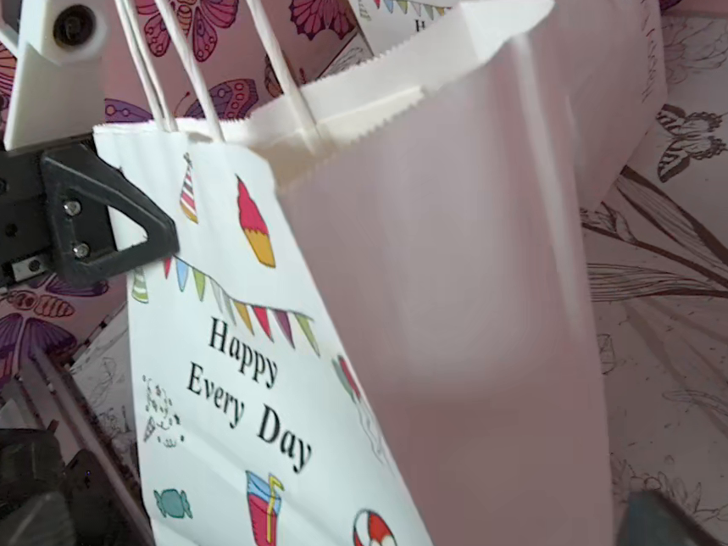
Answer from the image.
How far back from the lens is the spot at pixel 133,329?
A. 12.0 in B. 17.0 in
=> A
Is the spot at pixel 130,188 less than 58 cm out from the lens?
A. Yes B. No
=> A
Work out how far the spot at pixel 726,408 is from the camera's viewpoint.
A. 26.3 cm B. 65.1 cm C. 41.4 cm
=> C
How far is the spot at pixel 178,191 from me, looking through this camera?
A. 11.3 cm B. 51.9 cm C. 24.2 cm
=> C
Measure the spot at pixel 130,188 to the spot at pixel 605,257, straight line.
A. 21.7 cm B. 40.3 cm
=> B
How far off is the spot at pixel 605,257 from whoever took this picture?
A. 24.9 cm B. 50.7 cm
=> B
